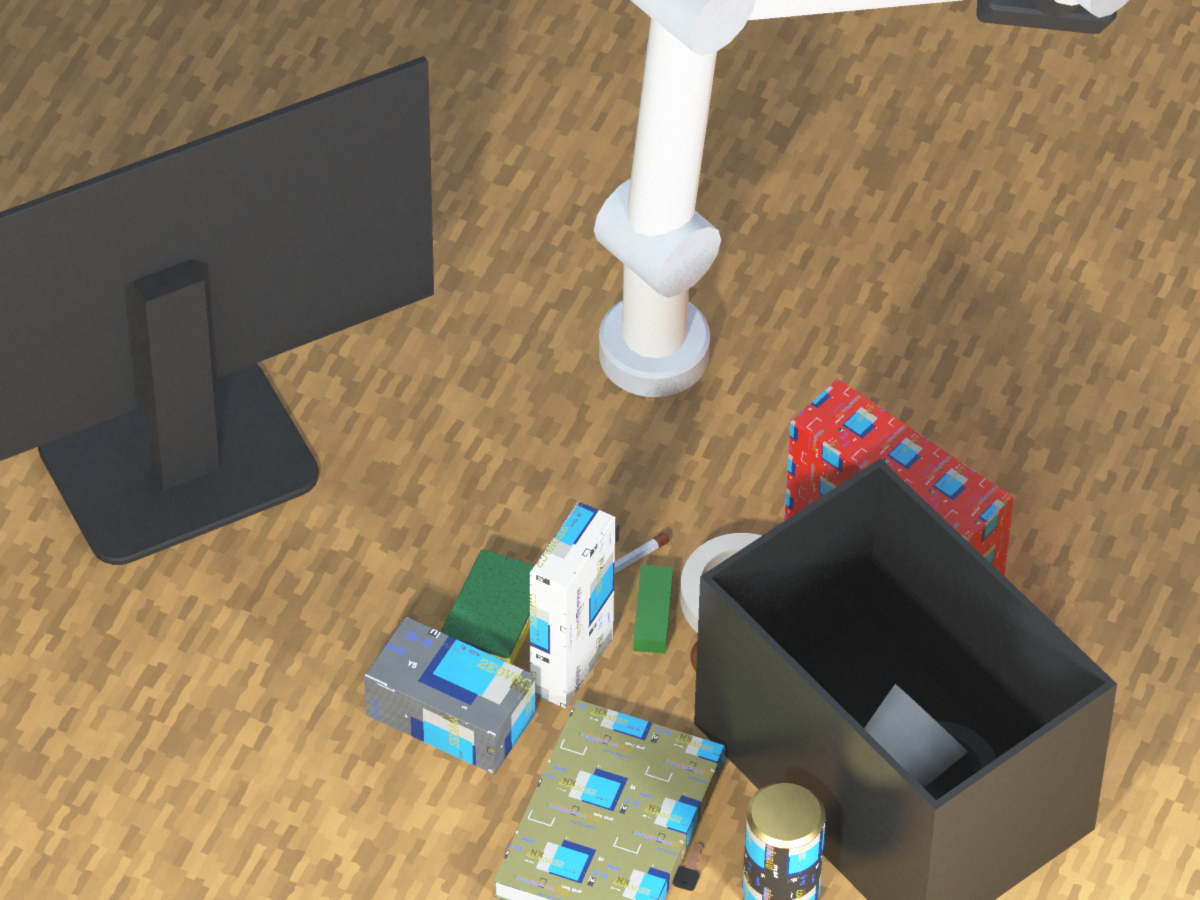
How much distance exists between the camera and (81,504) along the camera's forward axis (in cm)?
468.8

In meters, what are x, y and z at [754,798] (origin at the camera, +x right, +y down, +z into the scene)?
(0.129, 0.292, 4.370)

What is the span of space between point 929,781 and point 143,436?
0.807 metres

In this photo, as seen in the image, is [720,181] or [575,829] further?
[720,181]

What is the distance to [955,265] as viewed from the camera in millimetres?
4878

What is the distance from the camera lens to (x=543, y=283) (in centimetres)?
486.0

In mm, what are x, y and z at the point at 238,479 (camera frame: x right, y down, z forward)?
(-326, 27, 4706)

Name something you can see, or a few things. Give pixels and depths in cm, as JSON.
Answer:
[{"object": "can", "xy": [783, 843], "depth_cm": 434.4}]

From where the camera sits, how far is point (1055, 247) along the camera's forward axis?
16.050ft

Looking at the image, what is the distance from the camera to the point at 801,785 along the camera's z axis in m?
4.380

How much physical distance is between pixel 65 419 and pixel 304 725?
0.344m

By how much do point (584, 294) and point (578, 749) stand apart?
52.6cm

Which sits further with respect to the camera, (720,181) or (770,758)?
(720,181)

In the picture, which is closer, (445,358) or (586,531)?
(586,531)

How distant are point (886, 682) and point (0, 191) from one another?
3.246 ft

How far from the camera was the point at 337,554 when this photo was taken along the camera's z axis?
4.669 metres

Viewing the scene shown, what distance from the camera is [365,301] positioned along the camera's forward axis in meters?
4.675

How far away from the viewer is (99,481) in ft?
15.431
